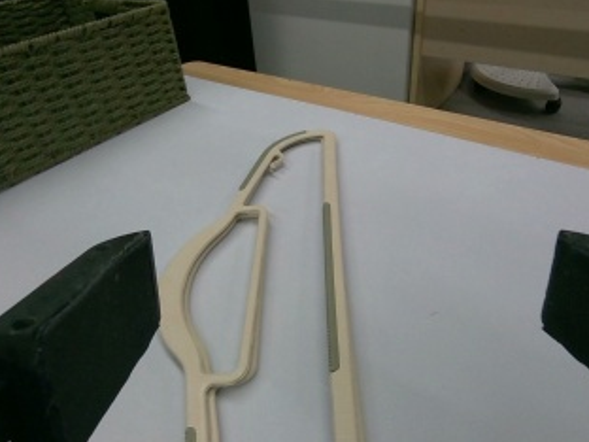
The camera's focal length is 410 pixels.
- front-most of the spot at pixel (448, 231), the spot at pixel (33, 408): the spot at pixel (33, 408)
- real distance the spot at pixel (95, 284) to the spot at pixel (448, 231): 0.283 m
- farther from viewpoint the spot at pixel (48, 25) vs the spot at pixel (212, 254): the spot at pixel (48, 25)
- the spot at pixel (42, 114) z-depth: 0.424 m
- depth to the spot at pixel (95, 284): 0.071 m
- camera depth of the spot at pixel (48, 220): 0.374 m
